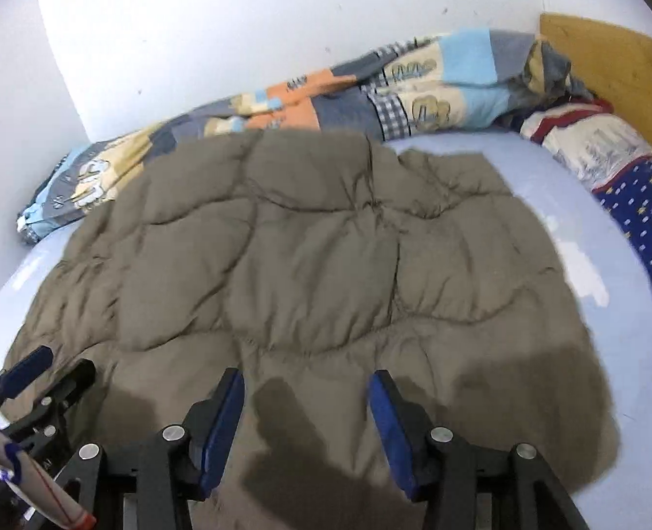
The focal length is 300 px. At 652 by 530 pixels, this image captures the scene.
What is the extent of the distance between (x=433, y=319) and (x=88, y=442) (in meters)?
0.21

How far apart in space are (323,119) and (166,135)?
0.37 m

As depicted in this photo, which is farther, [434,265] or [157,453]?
[434,265]

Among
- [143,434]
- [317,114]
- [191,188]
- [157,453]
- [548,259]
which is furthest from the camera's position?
[317,114]

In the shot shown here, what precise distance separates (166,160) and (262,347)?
0.19 metres

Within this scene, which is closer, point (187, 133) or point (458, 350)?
point (458, 350)

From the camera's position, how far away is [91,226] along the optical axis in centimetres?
26.3

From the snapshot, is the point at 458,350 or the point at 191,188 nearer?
the point at 458,350

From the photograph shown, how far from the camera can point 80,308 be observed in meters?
0.18

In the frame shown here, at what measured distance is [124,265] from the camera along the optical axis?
7.15 inches

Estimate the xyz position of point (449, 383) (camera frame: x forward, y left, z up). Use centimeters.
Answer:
(12.6, -5.9, -5.4)

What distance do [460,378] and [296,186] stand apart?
153mm

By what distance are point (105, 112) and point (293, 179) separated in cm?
130.0

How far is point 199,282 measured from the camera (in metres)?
0.16

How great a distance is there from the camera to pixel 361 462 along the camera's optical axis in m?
0.11

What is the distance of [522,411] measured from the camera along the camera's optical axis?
108mm

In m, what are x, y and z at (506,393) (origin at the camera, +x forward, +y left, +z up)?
(0.116, -0.088, -0.058)

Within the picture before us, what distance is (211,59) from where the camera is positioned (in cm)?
83.4

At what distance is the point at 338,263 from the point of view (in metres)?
0.16

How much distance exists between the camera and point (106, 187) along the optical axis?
2.037ft

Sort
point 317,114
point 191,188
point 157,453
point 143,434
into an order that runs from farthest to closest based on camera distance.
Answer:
1. point 317,114
2. point 191,188
3. point 143,434
4. point 157,453

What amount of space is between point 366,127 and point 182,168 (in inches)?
16.83

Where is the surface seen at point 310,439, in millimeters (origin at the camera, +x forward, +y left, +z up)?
(113, 6, -74)
